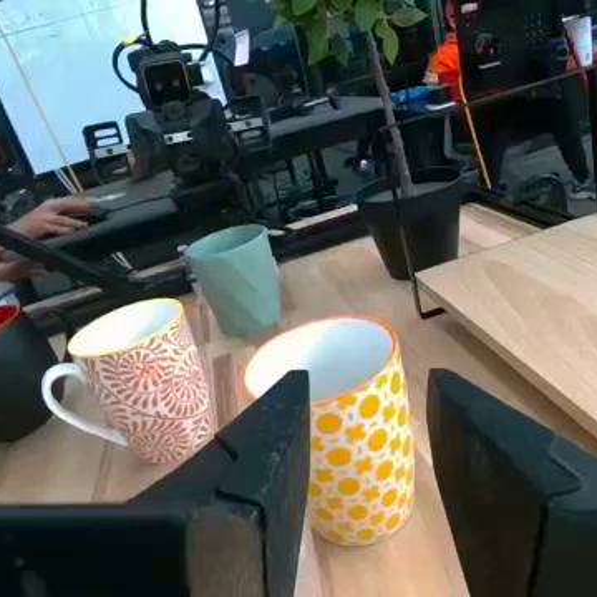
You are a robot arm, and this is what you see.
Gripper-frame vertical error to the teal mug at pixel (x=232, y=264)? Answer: down: 10.0cm
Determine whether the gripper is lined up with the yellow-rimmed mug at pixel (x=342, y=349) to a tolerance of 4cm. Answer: no
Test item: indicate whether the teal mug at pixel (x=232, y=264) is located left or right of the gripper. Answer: left
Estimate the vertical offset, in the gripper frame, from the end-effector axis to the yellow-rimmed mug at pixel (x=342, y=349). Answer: down: 7.5cm
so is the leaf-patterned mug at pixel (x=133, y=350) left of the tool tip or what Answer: yes
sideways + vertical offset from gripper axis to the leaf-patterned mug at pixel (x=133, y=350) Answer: left: 13.6cm and down: 10.2cm
